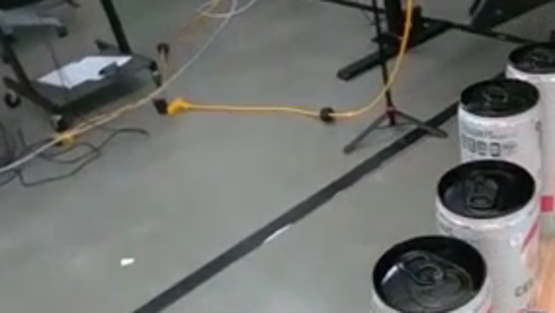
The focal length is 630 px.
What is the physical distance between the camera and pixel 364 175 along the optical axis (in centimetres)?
228.7

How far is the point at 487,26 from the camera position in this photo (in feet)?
1.374

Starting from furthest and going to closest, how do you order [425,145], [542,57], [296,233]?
[425,145], [296,233], [542,57]

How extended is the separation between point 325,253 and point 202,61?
182.6 centimetres

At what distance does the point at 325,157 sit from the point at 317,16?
1.576 metres

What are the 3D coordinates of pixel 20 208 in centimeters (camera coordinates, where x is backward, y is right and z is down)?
(-261.2, -95.0, 20.7)

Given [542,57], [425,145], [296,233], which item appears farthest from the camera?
[425,145]

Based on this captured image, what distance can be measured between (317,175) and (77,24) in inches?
93.66

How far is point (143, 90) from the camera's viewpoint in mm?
3322

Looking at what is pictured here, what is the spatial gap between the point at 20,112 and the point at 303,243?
1910mm

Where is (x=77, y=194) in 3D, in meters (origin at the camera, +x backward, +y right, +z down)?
(-2.608, -0.745, 0.156)

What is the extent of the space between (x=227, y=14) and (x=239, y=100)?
4.045 feet

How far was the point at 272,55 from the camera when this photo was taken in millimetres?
3437

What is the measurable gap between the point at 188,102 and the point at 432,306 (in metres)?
2.895

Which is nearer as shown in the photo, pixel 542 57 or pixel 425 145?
pixel 542 57

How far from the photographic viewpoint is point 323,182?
2306 mm

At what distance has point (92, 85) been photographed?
319.2cm

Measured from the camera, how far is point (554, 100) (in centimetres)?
43.8

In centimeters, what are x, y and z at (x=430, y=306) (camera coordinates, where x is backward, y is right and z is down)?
(-26.8, 6.8, 6.6)

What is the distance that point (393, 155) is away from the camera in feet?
7.724

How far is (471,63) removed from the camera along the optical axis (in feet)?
9.455
